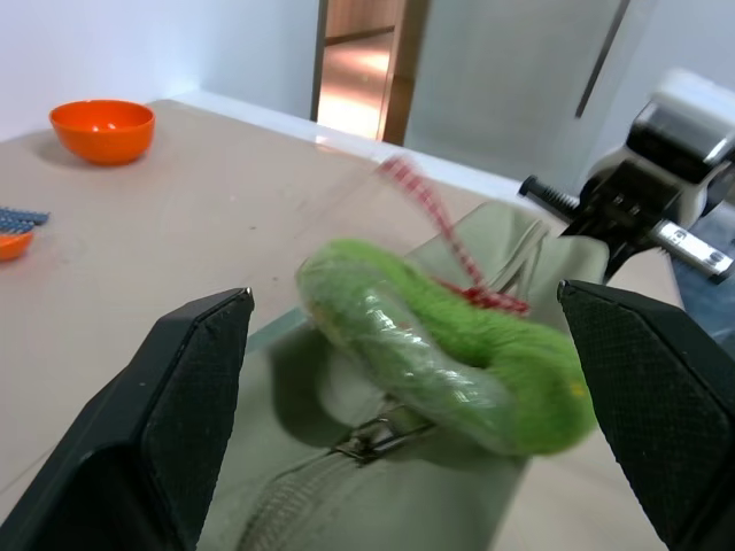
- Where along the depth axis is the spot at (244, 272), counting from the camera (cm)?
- 39.9 centimeters.
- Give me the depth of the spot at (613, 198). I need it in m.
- 0.247 meters.
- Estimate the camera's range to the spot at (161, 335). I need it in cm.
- 7.5 centimeters.
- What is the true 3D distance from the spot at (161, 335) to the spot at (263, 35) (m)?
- 1.032 meters.
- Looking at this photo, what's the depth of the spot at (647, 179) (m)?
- 0.233 meters.
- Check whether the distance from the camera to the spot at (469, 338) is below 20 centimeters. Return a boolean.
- True
